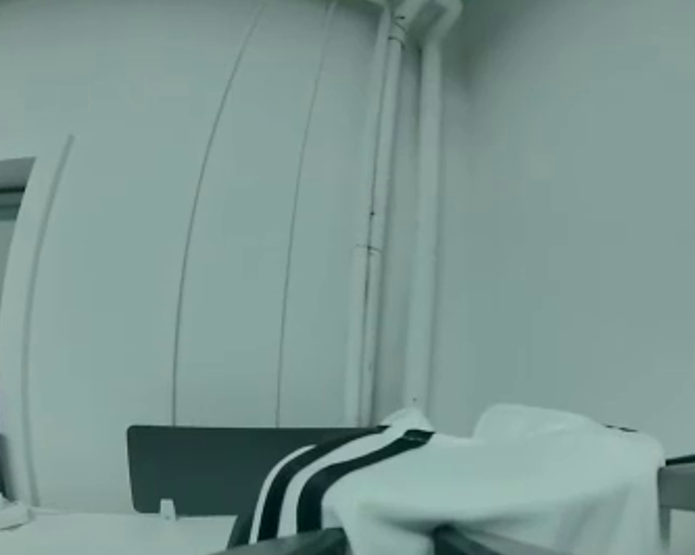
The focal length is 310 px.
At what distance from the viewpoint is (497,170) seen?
1.173 meters

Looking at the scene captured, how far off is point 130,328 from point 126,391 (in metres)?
0.174

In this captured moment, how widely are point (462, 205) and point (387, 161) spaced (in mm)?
367

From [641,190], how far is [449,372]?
2.723ft

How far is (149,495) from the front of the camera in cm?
60.7

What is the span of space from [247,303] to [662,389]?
3.578 feet

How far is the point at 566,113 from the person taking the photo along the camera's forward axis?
0.890 m

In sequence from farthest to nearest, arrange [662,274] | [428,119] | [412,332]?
[428,119]
[412,332]
[662,274]

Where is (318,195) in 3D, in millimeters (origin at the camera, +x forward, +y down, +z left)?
(1089, -274, 98)

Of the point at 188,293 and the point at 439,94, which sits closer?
the point at 188,293

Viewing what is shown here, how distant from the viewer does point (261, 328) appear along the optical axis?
92.8cm

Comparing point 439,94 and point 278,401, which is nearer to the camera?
point 278,401

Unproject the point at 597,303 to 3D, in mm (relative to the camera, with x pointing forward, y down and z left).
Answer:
(667, 29, -635)

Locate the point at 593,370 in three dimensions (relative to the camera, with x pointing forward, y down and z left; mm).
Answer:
(625, 199, -619)

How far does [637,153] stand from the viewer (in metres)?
0.635

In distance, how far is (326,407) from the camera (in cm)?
92.1

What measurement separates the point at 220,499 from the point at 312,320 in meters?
0.576

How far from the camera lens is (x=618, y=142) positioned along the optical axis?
0.694 meters

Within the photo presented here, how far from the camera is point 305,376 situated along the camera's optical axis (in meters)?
0.929

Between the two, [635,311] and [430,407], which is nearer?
[635,311]

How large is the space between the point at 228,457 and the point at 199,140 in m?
0.956

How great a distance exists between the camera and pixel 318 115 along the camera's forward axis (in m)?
1.166

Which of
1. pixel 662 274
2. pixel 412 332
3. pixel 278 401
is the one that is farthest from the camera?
pixel 412 332
